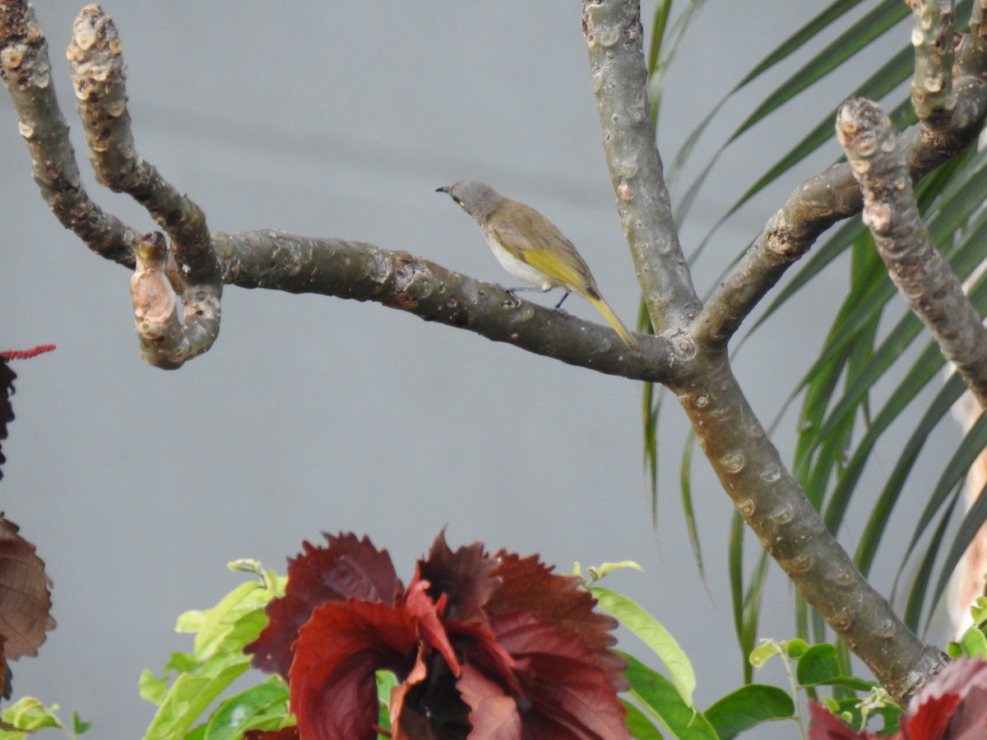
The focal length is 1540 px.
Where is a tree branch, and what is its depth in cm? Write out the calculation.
Position in the image: (437, 298)
Opposite edges: (212, 235), (678, 365)
Size in the image = √((678 - 212)² + (365 - 235)²) = 484 px
Physical size ≈ 27.6 cm
Distance = focal length · physical size / size in the image = 1540 · 27.6 / 484 = 87.8 cm
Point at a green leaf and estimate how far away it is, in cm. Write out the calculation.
Position in the image: (651, 637)
Opposite edges: (598, 586), (695, 687)
Size in the image = √((695 - 598)² + (687 - 586)²) = 140 px
Physical size ≈ 7.7 cm
Distance = focal length · physical size / size in the image = 1540 · 7.7 / 140 = 84.7 cm
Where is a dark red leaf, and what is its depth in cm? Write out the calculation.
Position in the image: (319, 589)
Opposite edges: (246, 652), (384, 549)
Size in the image = √((384 - 246)² + (652 - 549)²) = 172 px
Physical size ≈ 8.6 cm
Distance = focal length · physical size / size in the image = 1540 · 8.6 / 172 = 77.0 cm
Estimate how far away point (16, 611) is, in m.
0.765
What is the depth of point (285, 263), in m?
0.827
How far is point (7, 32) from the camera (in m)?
0.716
